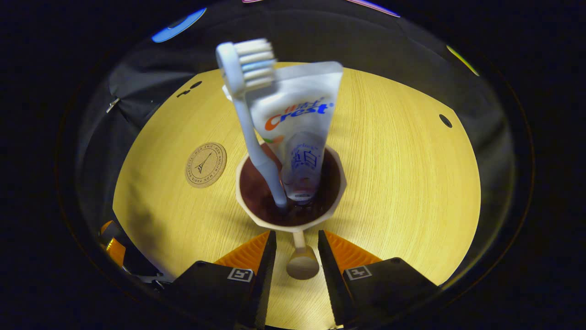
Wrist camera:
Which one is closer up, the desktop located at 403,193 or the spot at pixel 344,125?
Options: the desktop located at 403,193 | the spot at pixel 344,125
the desktop located at 403,193
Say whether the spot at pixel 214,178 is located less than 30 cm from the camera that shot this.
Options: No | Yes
Yes
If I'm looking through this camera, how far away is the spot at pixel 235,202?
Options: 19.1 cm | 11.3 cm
19.1 cm
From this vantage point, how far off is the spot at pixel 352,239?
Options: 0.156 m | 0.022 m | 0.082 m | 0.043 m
0.156 m
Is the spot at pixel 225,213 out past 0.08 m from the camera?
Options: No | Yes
Yes
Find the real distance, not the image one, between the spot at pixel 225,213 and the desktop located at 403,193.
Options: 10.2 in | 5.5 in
10.2 in
